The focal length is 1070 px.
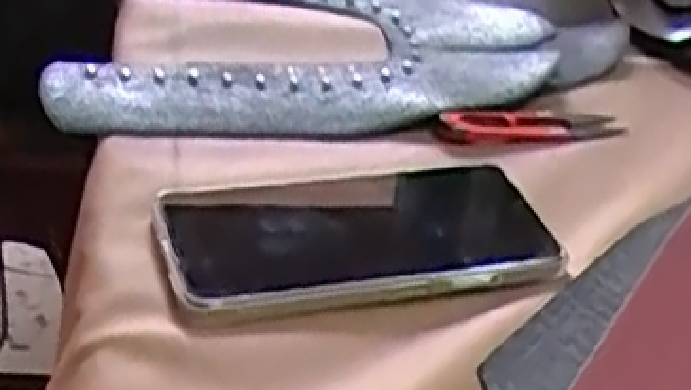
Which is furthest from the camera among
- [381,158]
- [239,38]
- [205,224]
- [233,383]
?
[239,38]

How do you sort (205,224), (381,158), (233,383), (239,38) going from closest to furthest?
(233,383)
(205,224)
(381,158)
(239,38)

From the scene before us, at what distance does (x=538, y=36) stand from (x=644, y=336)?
256 millimetres

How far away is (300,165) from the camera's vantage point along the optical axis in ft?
1.659

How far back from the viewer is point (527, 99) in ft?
1.901

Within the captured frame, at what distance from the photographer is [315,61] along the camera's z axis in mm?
589

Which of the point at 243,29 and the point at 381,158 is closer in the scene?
the point at 381,158

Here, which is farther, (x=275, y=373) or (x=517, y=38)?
(x=517, y=38)

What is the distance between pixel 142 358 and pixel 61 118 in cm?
17.4

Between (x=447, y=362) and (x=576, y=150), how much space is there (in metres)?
0.187

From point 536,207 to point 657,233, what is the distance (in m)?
0.056

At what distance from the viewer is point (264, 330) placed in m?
0.407

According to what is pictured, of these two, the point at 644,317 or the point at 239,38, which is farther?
the point at 239,38

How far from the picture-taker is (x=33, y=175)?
2.927ft

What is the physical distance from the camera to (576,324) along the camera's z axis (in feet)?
1.418

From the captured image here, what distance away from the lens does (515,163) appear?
0.528m

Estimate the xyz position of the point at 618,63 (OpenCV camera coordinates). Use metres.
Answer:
(0.162, -0.078, 0.641)

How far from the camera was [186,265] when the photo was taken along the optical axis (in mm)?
434

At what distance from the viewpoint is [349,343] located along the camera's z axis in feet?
1.335

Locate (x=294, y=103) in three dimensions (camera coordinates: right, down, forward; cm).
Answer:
(-2.6, -4.7, 55.5)

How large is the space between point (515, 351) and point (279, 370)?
9.2 centimetres

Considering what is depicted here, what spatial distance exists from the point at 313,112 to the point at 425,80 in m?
0.071

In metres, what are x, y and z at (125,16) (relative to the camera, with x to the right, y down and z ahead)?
(-0.130, -0.106, 0.634)
